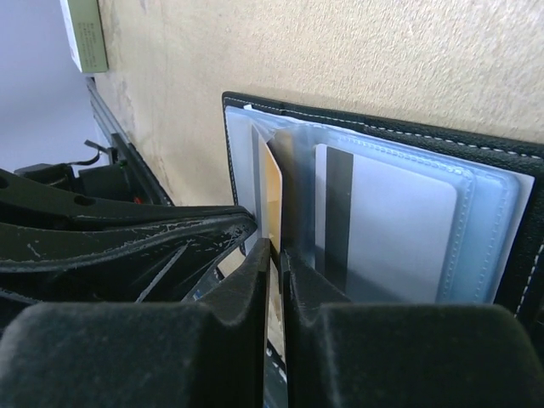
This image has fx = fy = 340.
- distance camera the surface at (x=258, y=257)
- Estimated at 11.5 centimeters.
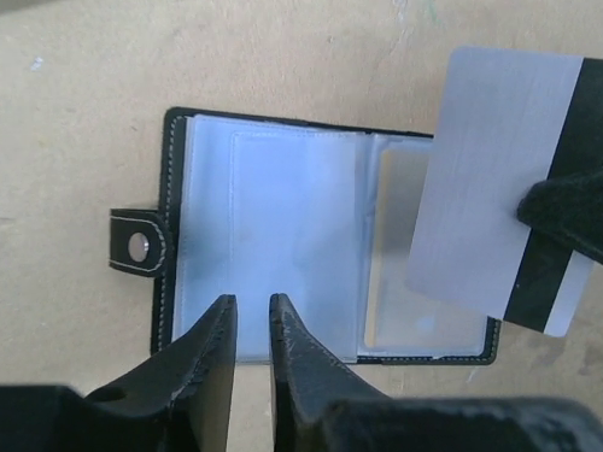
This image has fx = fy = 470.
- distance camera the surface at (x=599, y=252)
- Estimated at 13.4 centimeters.
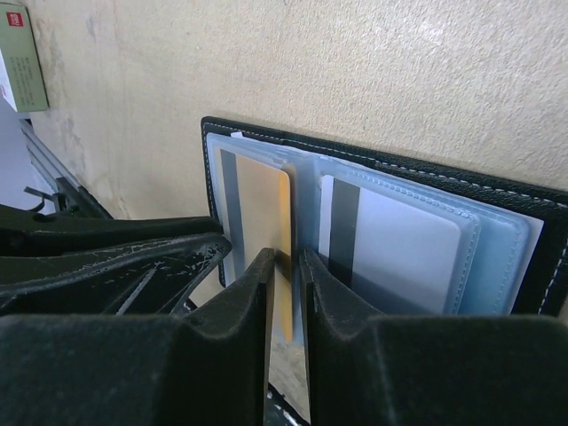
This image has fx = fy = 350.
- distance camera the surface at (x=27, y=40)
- Estimated at 37.6 centimeters.
